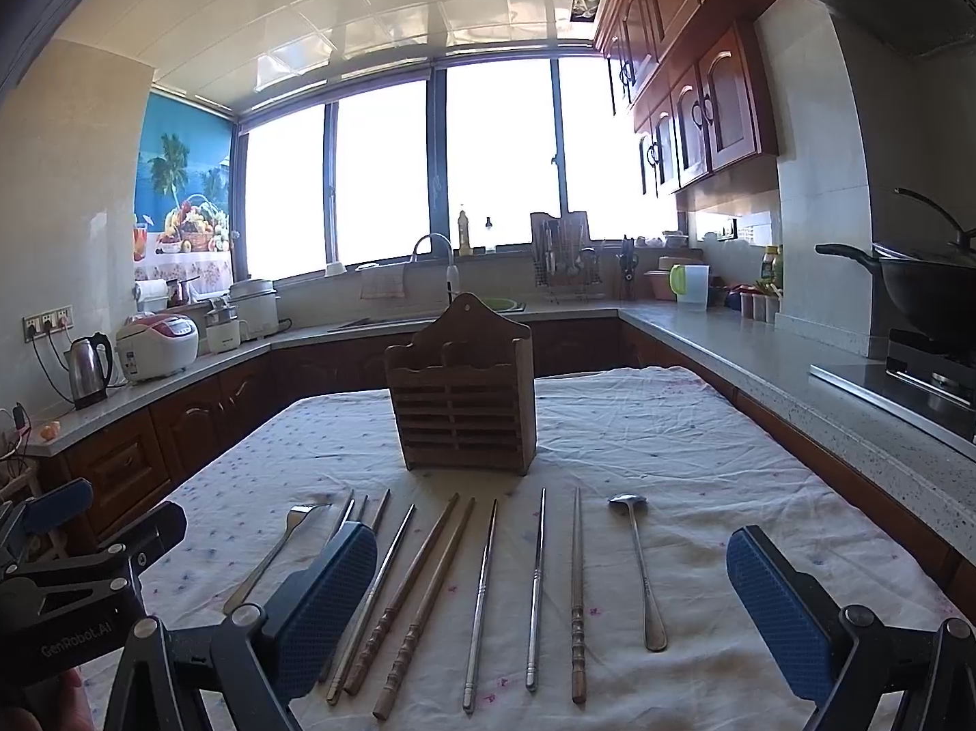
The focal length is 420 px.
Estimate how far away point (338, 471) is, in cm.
44.8
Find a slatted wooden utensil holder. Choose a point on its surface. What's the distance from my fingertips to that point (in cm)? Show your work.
Where the fingertips would meet: at (552, 521), depth ≈ 12.9 cm
Slatted wooden utensil holder: at (462, 378), depth ≈ 41.3 cm
Forward = object depth - fingertip depth = 41.3 - 12.9 = 28.4 cm
Right of the fingertips ≈ -8.7 cm
Down from the fingertips ≈ -6.3 cm
Distance = √(forward² + right² + down²) = √(28.4² + (-8.7)² + (-6.3)²) = 30.4 cm
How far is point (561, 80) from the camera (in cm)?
183.3
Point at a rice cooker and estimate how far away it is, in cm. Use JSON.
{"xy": [253, 298], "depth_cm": 163.9}
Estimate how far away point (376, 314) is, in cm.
197.7
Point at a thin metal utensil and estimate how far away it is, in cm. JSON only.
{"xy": [485, 566], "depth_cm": 29.0}
